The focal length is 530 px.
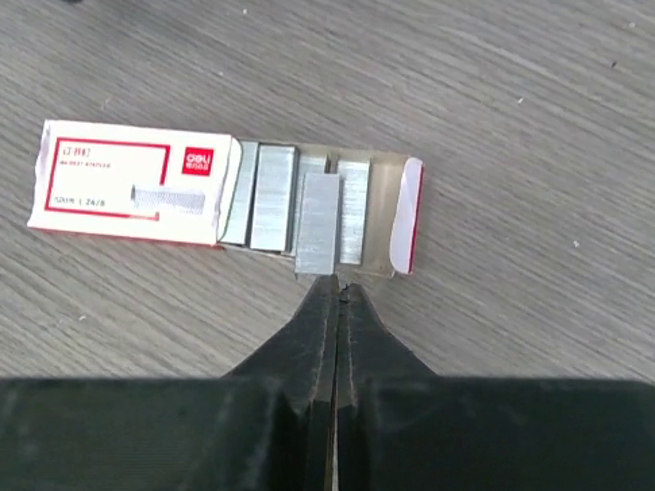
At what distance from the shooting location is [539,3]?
185 mm

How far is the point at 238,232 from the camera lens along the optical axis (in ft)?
0.58

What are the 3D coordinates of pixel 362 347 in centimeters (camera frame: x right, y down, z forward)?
(0.6, 1.8, 9.5)

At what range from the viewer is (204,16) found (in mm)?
198

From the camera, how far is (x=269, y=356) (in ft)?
0.30

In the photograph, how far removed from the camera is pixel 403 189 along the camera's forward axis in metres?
0.17

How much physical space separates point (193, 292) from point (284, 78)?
0.272 feet

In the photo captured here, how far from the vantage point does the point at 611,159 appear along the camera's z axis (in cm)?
17.6

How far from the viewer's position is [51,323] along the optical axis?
19.0 centimetres

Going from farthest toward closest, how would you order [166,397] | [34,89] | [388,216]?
1. [34,89]
2. [388,216]
3. [166,397]

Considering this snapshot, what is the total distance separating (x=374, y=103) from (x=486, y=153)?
43 mm

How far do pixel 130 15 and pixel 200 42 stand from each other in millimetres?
31

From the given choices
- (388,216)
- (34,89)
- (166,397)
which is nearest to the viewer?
(166,397)

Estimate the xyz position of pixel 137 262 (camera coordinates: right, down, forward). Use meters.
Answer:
(-0.067, 0.006, 0.189)

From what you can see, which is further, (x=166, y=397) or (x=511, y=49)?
(x=511, y=49)

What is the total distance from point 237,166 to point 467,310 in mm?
91

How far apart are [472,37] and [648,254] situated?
0.317 feet

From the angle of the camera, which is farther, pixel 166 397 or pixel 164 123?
pixel 164 123

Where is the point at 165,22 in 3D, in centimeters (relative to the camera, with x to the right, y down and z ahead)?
(-6.1, -8.5, 19.9)

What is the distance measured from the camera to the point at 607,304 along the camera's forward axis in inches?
6.71

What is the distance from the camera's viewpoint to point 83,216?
0.18 meters

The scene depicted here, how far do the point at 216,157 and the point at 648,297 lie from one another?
0.15 m
